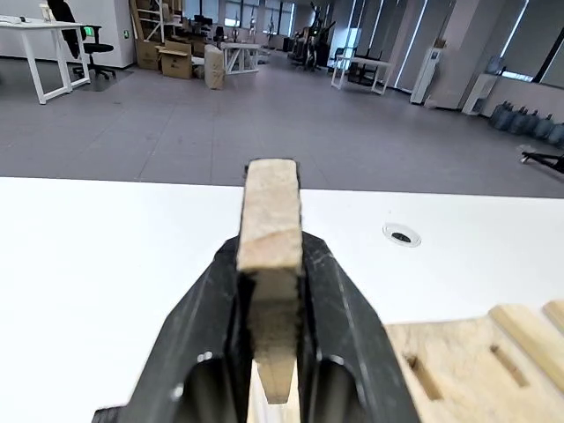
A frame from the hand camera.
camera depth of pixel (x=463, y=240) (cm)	44
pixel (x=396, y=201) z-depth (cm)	51
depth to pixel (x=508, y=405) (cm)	20
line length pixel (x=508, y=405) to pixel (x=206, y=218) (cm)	37
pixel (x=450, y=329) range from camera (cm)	25
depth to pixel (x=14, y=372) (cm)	20
